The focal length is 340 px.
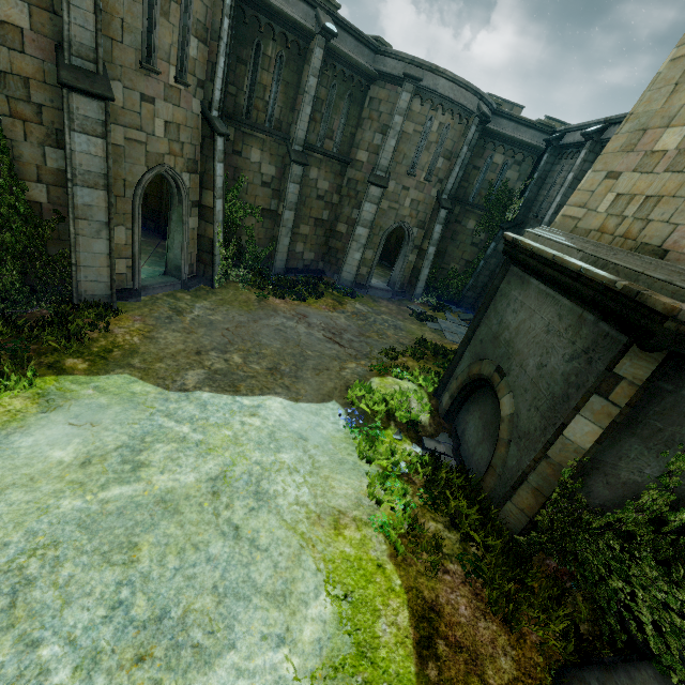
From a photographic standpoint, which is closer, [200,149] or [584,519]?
[584,519]

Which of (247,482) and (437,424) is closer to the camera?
(247,482)

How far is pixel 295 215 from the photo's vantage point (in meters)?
15.8

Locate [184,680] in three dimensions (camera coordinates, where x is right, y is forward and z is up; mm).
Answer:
(-1651, 3582, -3532)

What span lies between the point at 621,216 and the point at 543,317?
83.5 inches

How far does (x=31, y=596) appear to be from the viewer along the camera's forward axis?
3.78 m

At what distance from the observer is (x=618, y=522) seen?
5.78 m

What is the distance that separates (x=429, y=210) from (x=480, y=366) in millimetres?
12831

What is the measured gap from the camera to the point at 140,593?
4.09 metres

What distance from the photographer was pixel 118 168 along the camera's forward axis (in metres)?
9.27

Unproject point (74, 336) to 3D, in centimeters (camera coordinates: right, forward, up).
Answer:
(-630, 805, 14)

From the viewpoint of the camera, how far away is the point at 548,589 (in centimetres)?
543

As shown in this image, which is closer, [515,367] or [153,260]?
[515,367]

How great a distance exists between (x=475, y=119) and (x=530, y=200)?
5.21m

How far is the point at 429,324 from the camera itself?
57.0ft

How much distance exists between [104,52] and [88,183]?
2.99 m

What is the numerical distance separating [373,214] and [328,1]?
7905 millimetres

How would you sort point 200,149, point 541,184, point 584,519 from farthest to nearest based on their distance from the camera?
1. point 541,184
2. point 200,149
3. point 584,519

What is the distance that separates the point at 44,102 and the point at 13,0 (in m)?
1.71

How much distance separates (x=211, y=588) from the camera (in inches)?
171

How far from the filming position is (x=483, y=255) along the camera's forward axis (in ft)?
67.3

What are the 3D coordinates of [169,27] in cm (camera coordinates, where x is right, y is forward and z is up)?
(-444, 880, 810)

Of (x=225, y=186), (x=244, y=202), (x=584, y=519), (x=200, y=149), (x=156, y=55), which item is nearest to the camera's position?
(x=584, y=519)
